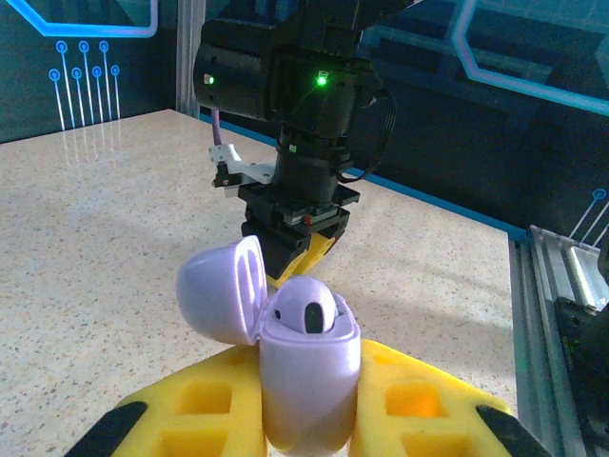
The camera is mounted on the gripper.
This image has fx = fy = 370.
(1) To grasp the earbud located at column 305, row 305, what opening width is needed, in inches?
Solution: 0.5 in or so.
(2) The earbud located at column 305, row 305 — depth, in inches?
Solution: Around 2.8 in.
